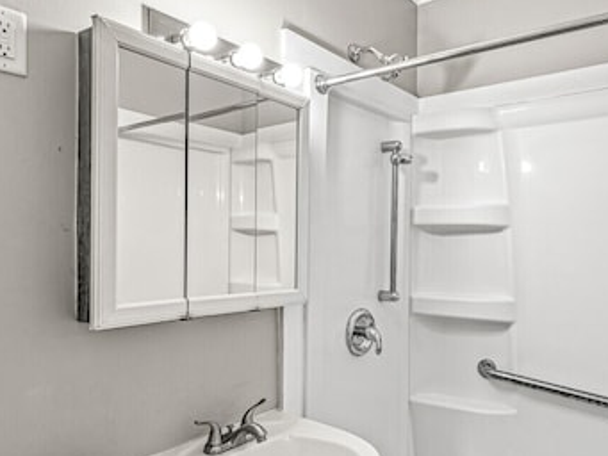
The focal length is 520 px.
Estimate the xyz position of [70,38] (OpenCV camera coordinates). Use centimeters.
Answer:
(-47, -39, 117)

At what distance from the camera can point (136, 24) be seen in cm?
129

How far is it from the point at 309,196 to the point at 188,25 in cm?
59

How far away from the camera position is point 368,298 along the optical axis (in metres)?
1.99

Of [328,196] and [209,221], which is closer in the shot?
[209,221]

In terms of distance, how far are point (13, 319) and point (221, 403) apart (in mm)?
586

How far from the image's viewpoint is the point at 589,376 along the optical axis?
172cm

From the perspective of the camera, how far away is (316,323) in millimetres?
1699

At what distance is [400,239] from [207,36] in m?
1.17

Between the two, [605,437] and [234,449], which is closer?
[234,449]

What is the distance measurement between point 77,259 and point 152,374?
0.34 m

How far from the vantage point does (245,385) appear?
151cm

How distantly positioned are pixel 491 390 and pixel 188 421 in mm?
1223

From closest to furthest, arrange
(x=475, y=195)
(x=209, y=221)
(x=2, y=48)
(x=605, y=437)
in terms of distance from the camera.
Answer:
(x=2, y=48) < (x=209, y=221) < (x=605, y=437) < (x=475, y=195)

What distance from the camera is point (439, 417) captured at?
209cm

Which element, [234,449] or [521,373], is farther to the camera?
[521,373]

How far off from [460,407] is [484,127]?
45.1 inches

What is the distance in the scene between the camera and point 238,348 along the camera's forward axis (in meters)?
1.49

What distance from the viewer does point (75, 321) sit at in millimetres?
1155

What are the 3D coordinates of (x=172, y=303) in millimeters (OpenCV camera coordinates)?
(-294, 176, 1233)

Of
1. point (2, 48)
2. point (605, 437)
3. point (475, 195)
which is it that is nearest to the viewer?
point (2, 48)

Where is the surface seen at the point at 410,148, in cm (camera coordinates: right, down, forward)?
(47, -34, 220)

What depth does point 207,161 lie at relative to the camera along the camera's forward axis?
4.44 feet
